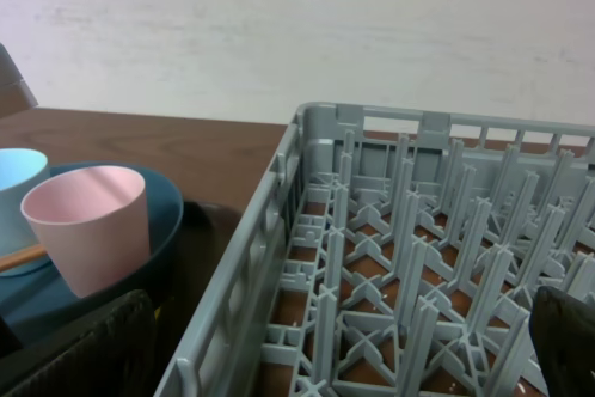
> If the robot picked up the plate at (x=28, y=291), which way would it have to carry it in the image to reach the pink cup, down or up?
Up
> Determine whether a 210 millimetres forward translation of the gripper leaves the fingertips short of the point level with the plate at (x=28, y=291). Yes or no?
No
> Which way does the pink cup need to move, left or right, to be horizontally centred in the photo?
Right
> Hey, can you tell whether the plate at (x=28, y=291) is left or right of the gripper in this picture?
Left
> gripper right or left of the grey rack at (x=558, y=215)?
Left
